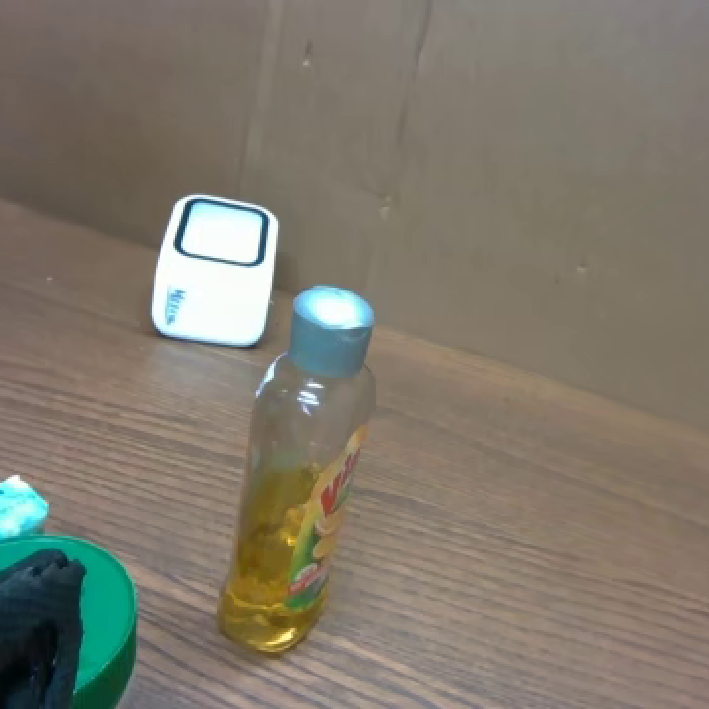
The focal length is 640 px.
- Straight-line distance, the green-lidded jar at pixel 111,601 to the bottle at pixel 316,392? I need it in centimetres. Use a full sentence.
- As the crow flies, the green-lidded jar at pixel 111,601 to the bottle at pixel 316,392 is 9.4cm.
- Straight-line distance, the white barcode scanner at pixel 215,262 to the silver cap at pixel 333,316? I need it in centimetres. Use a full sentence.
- As the crow flies, the white barcode scanner at pixel 215,262 to the silver cap at pixel 333,316 is 31.2cm.
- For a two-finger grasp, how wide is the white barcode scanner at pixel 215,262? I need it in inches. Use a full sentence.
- The real-world width of the white barcode scanner at pixel 215,262 is close to 3.4in.
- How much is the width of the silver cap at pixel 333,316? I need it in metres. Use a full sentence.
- The silver cap at pixel 333,316 is roughly 0.029m across.
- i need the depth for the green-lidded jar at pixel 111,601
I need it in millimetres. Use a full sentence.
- The distance from the camera to the green-lidded jar at pixel 111,601 is 194mm.
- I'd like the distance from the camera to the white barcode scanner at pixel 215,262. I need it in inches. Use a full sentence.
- Seen from the camera, the white barcode scanner at pixel 215,262 lies at a depth of 20.1in.
